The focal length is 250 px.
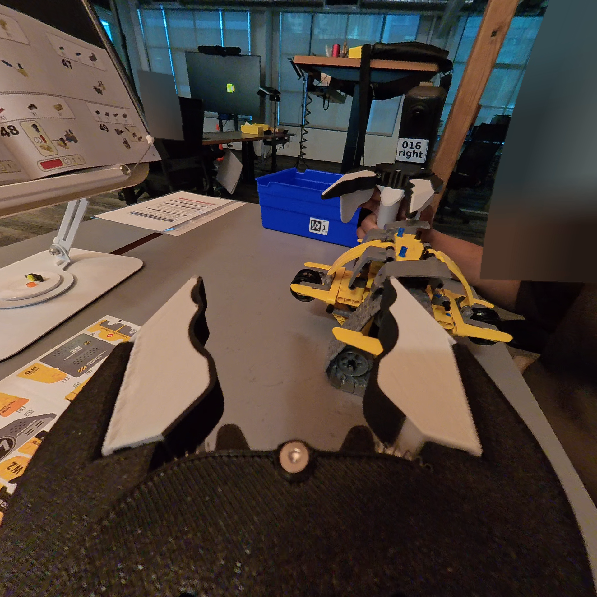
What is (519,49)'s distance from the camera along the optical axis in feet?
14.319

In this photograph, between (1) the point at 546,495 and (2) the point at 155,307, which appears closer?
(1) the point at 546,495

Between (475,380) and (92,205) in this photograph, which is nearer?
(475,380)

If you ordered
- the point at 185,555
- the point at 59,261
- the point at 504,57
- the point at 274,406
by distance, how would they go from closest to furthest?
the point at 185,555
the point at 274,406
the point at 59,261
the point at 504,57

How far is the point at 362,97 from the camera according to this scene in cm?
134.5

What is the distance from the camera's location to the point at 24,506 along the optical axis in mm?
48

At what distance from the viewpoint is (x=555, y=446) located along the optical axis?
210 mm

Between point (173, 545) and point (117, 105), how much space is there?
0.444m

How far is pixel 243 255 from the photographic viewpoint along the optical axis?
17.81 inches

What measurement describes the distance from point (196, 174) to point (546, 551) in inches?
99.80

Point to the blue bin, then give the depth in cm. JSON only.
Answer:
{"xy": [300, 206], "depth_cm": 50.5}

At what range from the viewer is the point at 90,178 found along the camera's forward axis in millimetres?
263

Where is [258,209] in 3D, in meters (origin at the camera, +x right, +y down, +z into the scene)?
(-0.108, -0.241, 0.677)

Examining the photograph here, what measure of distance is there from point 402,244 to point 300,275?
0.103 meters

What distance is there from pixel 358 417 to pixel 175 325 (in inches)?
7.25

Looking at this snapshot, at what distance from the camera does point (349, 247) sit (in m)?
0.517

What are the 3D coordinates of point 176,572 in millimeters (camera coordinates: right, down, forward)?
(-19, 42, 38)

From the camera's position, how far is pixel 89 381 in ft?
0.239
